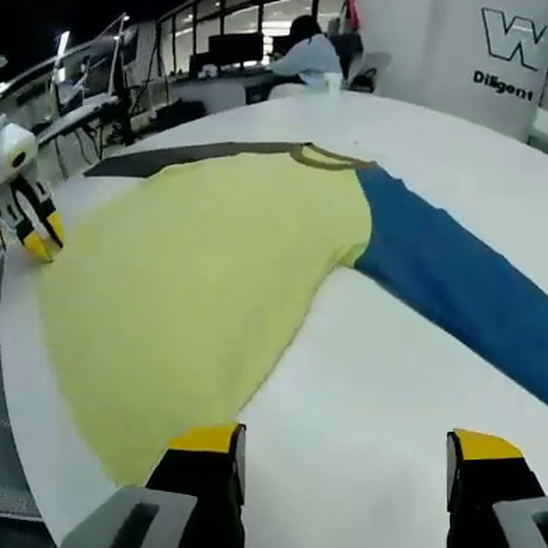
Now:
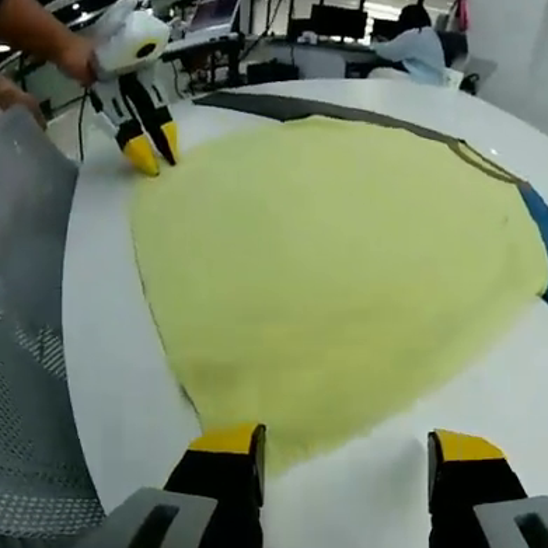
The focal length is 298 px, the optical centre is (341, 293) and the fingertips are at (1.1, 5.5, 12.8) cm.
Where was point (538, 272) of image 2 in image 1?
[360, 244]
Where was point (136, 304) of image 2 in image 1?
[51, 383]
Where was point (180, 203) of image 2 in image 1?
[73, 279]
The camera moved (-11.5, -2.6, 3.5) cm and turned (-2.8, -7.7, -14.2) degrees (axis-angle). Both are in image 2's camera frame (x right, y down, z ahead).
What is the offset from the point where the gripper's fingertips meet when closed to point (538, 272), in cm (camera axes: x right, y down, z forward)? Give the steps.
Match in image 1: (360, 244)
Lens distortion: too large to triangulate
Depth ≈ 20.5 cm
Right of the camera ≈ 16.2 cm
Down from the camera ≈ -1.8 cm
From the fingertips = (right, down, depth) - fingertips = (16.2, -1.8, 20.5) - (1.1, 5.5, 12.8) = (15.1, -7.3, 7.7) cm
Between the fingers? no
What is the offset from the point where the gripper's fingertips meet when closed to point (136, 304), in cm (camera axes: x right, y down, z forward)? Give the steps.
Match in image 1: (51, 383)
Lens distortion: too large to triangulate
Depth ≈ 15.0 cm
Right of the camera ≈ -12.5 cm
Down from the camera ≈ 0.7 cm
From the fingertips = (right, down, depth) - fingertips = (-12.5, 0.7, 15.0) - (1.1, 5.5, 12.8) = (-13.6, -4.8, 2.2) cm
Between the fingers? no
